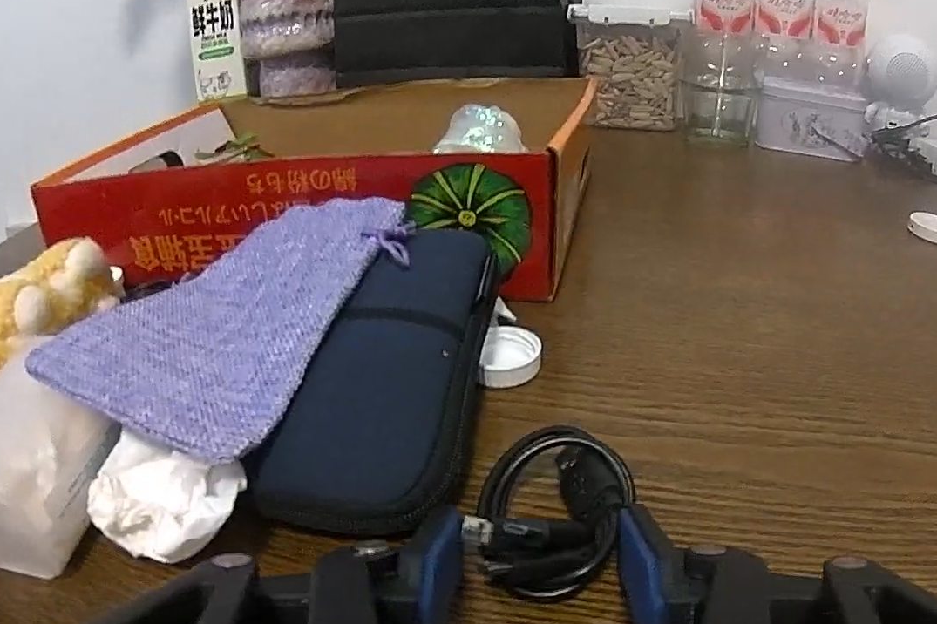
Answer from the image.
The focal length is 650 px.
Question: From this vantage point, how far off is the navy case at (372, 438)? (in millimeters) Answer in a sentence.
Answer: The camera is separated from the navy case at (372, 438) by 178 mm.

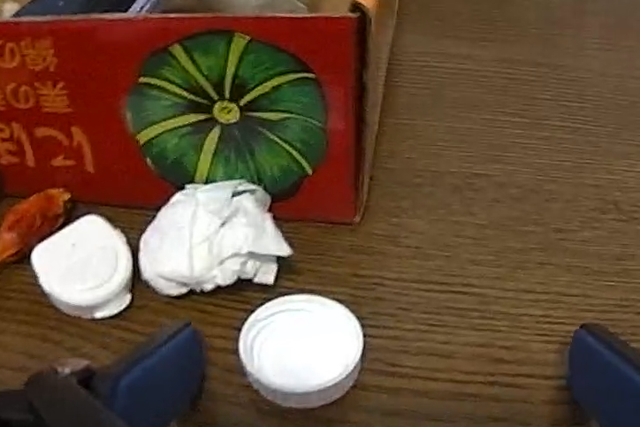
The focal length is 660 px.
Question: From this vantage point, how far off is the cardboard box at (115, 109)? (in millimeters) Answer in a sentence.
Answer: The camera is separated from the cardboard box at (115, 109) by 181 mm.

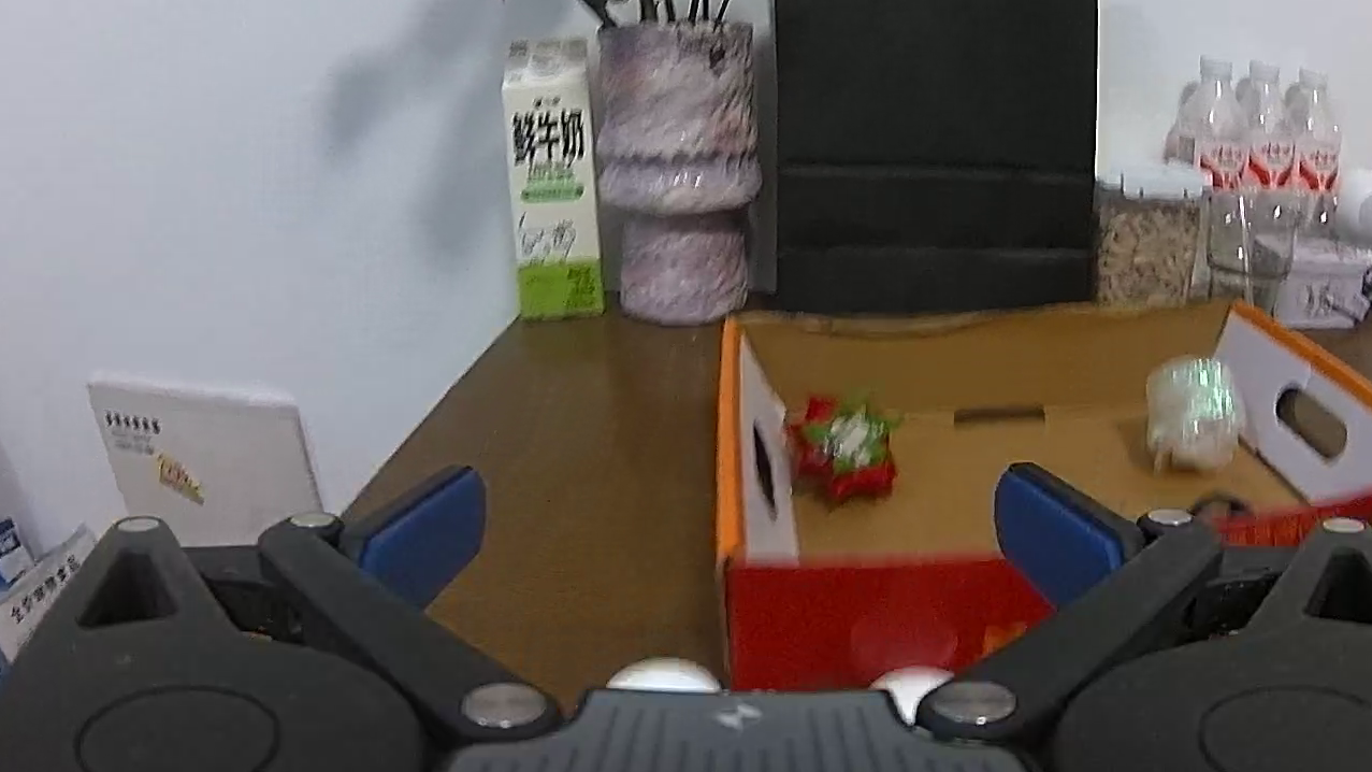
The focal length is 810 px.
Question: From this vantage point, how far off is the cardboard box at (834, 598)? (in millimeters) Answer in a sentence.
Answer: The camera is separated from the cardboard box at (834, 598) by 245 mm.

